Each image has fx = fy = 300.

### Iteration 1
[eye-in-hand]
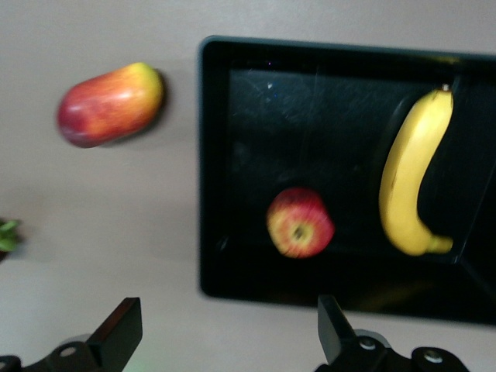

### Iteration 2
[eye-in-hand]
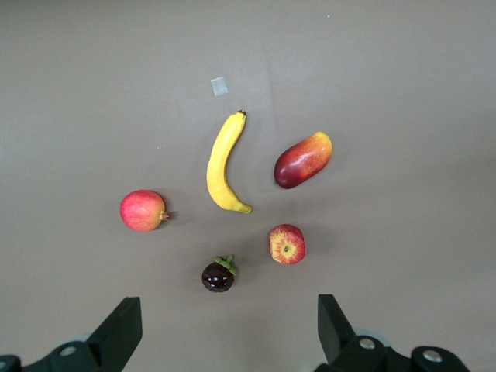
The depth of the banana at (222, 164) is 54 cm.
